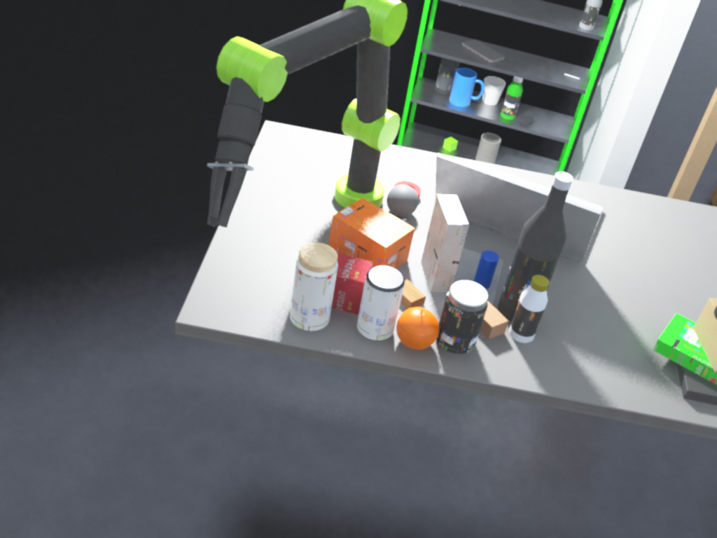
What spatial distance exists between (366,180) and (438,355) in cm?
44.0

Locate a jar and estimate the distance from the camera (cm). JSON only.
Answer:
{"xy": [314, 286], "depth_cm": 141.2}

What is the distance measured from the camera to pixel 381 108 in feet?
5.369

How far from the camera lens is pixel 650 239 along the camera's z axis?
1.843 metres

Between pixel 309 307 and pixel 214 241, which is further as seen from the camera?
pixel 214 241

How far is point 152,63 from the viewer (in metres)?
3.659

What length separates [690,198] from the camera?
3419mm

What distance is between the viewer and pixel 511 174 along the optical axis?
1.969 metres

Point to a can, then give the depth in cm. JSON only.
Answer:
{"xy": [380, 302], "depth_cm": 142.7}

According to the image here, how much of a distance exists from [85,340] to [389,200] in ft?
3.603

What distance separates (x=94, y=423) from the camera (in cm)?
217.7

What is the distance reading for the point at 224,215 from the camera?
4.499 feet

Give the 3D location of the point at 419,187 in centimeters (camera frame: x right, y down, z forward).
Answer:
(13.0, -17.6, 184.1)

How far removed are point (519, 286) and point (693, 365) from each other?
0.331 meters

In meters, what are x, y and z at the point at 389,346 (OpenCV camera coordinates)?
(0.054, 0.134, 1.483)

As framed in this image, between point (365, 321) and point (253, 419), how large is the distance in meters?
0.896

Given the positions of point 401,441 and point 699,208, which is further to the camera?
point 401,441

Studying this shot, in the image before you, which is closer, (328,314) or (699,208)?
(328,314)

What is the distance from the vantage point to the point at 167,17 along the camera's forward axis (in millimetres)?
4021
